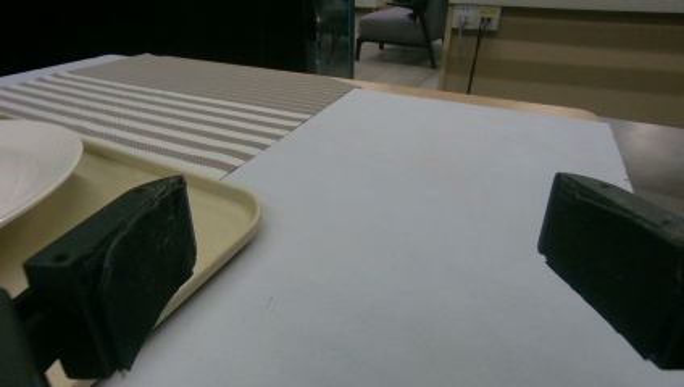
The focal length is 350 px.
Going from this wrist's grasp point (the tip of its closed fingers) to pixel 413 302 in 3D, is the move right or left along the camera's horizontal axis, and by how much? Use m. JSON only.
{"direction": "right", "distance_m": 0.027}

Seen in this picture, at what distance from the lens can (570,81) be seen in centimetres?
132.0

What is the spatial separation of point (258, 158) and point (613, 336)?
26.3cm

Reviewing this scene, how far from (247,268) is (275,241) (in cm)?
2.6

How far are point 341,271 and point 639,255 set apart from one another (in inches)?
5.77

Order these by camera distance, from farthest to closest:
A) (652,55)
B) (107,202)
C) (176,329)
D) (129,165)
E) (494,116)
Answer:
(652,55) → (494,116) → (129,165) → (107,202) → (176,329)

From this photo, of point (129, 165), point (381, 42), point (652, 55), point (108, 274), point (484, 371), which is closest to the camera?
point (108, 274)

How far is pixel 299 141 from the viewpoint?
334 mm

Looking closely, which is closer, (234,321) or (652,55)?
(234,321)

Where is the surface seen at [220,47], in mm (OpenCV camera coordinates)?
(-454, -546, 1306)

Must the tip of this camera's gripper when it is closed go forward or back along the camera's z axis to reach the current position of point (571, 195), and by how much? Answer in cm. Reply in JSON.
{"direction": "back", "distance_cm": 3.8}

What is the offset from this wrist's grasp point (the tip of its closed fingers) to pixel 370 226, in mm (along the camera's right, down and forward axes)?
(10, 15, 114)

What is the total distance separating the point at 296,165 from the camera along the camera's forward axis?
29.5 cm

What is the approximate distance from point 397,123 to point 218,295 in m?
0.258

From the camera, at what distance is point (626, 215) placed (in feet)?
0.207

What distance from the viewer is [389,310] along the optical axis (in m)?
0.172

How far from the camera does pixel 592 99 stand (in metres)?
1.314

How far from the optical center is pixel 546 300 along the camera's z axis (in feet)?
0.569

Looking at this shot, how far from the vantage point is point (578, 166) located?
0.937ft

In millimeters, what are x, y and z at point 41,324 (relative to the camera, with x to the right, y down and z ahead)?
(-47, 21, 55)

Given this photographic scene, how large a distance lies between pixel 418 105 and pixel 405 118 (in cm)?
4.7

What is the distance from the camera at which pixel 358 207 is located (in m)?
0.244

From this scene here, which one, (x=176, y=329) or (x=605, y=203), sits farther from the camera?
(x=176, y=329)

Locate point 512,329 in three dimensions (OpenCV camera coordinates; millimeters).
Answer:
(79, 63, 161)

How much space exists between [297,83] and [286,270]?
1.173ft

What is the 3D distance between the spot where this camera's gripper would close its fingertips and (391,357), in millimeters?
76

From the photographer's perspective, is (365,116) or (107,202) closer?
(107,202)
